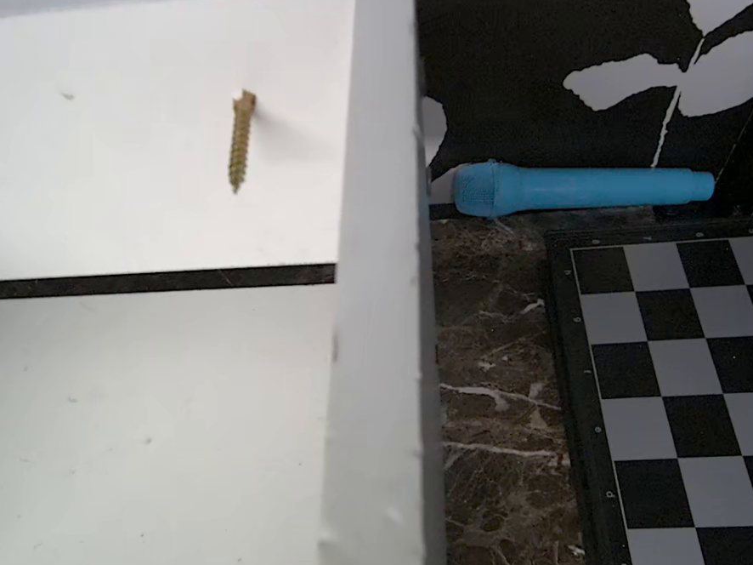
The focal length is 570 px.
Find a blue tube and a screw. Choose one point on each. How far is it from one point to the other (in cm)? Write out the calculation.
Blue tube: at (493, 186), depth: about 49.9 cm
Screw: at (244, 105), depth: about 13.4 cm
Gap in the image plane: about 13.4 cm
Depth gap = 49.9 - 13.4 = 36.5 cm
Distance = sqrt(gap in the image plane^2 + depth gap^2) = sqrt(13.4^2 + 36.5^2) = 38.9 cm
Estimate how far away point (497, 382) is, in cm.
44.9
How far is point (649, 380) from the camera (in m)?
0.39
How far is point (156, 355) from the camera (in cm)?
20.5
